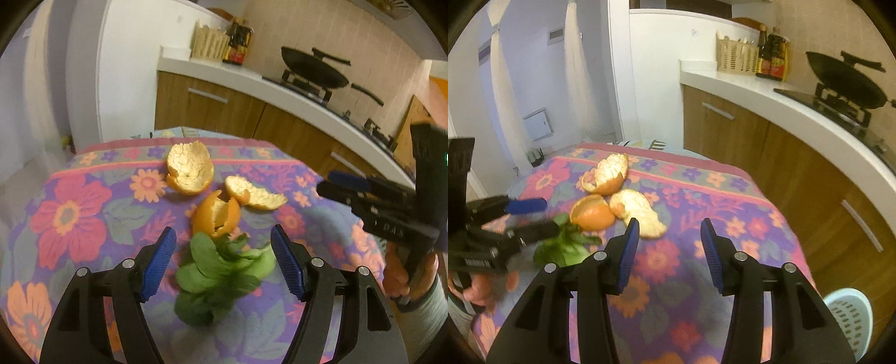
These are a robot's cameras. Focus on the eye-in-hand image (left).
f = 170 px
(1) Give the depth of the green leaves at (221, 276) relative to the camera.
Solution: 123 mm
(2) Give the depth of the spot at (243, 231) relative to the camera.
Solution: 186 mm
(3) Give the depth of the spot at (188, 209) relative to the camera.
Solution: 190 mm
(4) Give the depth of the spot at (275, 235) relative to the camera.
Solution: 103 mm
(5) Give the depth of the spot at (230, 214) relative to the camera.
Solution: 167 mm
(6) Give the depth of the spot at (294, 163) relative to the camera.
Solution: 317 mm
